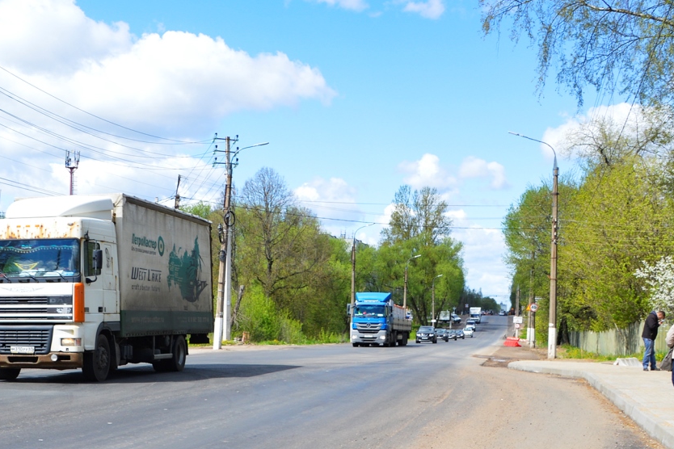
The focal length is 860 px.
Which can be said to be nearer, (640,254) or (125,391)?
(125,391)

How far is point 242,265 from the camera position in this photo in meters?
66.6

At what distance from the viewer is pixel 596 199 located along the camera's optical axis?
44271 mm

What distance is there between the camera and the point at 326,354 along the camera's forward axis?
3520cm

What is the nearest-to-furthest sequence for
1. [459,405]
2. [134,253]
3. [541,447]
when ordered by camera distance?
[541,447], [459,405], [134,253]

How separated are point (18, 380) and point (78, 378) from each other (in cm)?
130

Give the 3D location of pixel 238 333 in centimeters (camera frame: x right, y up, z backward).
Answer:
(-559, -623, -4842)

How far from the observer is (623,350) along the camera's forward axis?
141 ft

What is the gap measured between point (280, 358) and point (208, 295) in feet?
23.8

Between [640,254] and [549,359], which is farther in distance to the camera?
[640,254]

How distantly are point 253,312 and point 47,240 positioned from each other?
3242 centimetres

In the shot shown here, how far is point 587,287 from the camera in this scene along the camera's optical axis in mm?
44337

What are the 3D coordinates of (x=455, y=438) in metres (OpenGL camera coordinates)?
(1.50, -2.71, -10.83)

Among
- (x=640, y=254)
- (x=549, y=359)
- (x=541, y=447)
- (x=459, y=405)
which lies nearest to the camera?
(x=541, y=447)

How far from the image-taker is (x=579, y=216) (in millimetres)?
47379

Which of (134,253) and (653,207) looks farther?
(653,207)

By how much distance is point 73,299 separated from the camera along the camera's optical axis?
16.4m

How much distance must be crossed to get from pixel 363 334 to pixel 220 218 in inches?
760

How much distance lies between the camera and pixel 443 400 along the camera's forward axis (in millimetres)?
15574

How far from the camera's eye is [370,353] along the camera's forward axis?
39.7 meters

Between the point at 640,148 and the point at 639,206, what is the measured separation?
2473 centimetres

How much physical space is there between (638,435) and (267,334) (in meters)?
39.0

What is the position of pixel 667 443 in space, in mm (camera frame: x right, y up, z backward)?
(4038, -2689, -10568)
